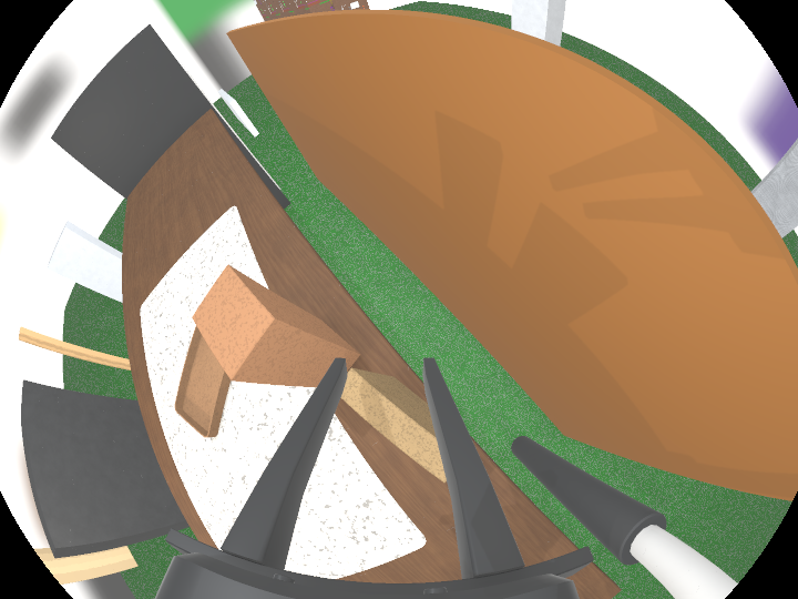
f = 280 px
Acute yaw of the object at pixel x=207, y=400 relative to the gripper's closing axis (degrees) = 72
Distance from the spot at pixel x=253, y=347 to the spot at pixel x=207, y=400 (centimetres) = 32
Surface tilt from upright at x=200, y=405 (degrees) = 90
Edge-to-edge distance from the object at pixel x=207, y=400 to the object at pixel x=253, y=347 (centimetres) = 11
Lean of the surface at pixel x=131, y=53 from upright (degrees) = 0
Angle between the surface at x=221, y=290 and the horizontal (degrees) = 0
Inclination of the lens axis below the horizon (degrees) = 69
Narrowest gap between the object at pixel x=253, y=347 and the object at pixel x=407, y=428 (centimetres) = 5
